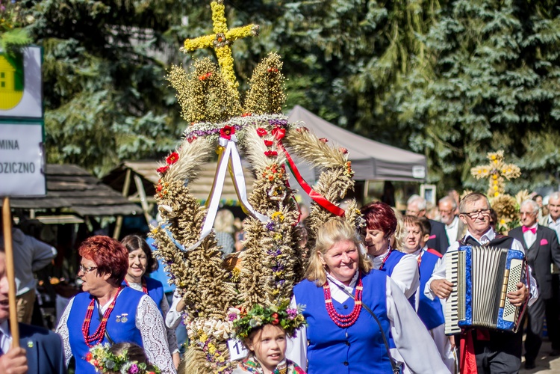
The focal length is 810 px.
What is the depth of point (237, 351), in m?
5.711
